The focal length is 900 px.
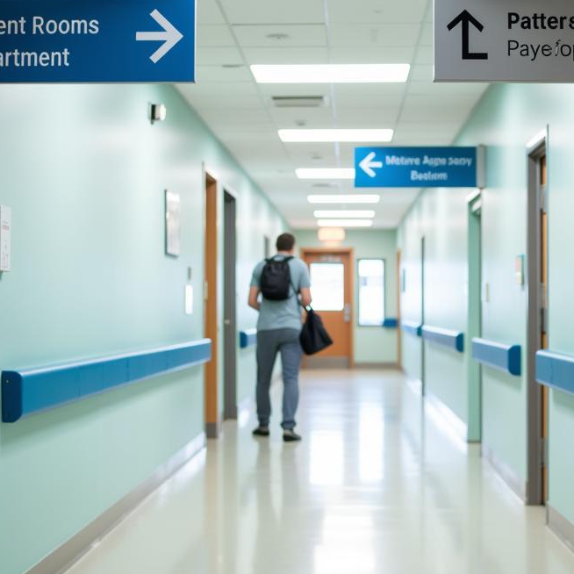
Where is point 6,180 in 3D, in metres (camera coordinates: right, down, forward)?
(-1.07, -0.41, 3.45)

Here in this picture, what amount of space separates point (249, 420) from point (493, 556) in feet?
18.2

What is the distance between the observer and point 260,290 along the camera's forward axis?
26.3ft

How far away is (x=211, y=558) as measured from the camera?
4.23m

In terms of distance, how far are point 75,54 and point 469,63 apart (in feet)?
4.09

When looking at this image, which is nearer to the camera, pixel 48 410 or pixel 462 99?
pixel 48 410

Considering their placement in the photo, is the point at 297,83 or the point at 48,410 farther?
the point at 297,83

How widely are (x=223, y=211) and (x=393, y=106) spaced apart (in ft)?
9.51

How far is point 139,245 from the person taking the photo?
18.4 feet

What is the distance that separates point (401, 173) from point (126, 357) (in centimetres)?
316

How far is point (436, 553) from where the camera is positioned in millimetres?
4289

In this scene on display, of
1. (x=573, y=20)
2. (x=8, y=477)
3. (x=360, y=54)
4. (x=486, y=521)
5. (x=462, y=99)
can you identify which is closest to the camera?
(x=573, y=20)

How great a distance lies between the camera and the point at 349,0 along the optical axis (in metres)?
4.97

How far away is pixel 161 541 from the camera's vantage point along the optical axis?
4595mm

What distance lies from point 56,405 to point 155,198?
8.11 ft

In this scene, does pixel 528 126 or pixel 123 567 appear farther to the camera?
pixel 528 126

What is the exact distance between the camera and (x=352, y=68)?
6.37 meters

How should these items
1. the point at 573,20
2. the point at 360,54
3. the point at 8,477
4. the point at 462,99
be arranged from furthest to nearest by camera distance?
1. the point at 462,99
2. the point at 360,54
3. the point at 8,477
4. the point at 573,20

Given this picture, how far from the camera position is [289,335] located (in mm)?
7959

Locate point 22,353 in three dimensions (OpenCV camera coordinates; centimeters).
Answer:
(-106, 27, 364)

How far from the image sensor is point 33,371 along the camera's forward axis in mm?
3582

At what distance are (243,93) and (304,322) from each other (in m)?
2.15

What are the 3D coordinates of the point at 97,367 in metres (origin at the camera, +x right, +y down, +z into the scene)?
(-0.92, 0.39, 4.39)
